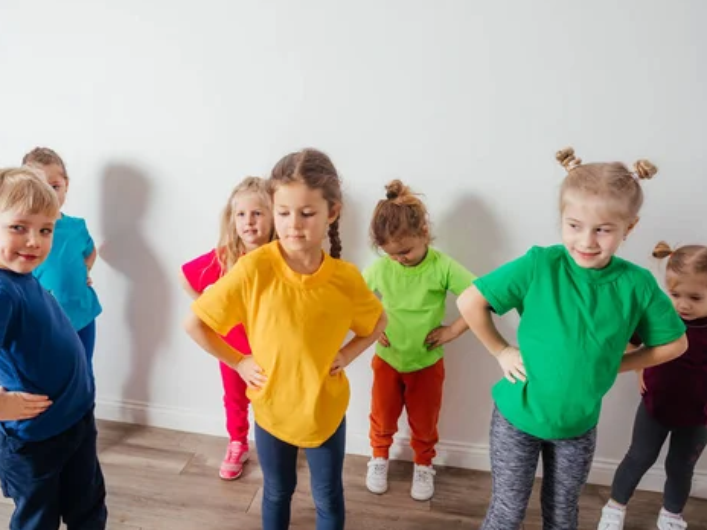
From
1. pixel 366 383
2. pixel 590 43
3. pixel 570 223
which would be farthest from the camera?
pixel 366 383

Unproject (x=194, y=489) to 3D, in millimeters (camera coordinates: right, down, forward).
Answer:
(-571, 809, 1961)

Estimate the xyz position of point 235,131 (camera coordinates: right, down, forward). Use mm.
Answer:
(-431, -487, 2023)

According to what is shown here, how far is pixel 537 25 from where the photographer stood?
1.76m

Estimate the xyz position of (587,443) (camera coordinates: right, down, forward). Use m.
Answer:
(0.59, 0.45, 1.34)

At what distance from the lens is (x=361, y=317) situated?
4.60 ft

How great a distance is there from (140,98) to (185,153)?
0.85ft

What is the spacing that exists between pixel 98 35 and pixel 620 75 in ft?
6.06

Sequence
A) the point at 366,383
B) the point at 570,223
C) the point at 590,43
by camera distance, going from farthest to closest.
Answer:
the point at 366,383 → the point at 590,43 → the point at 570,223

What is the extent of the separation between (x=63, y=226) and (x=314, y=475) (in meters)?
1.35

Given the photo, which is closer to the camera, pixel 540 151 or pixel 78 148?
pixel 540 151

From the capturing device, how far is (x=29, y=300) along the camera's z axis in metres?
1.27

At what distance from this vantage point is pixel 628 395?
6.48 feet

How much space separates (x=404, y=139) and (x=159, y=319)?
124 centimetres

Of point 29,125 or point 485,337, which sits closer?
point 485,337

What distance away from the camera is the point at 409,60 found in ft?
6.08

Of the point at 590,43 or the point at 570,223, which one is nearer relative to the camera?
the point at 570,223

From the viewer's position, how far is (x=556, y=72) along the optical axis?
178cm

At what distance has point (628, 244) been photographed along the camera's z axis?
6.06 feet

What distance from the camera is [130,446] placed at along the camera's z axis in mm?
2213

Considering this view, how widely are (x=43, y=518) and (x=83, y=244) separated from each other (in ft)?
3.39

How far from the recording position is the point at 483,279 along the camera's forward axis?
1.32 meters

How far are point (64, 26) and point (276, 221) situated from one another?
1.43 meters
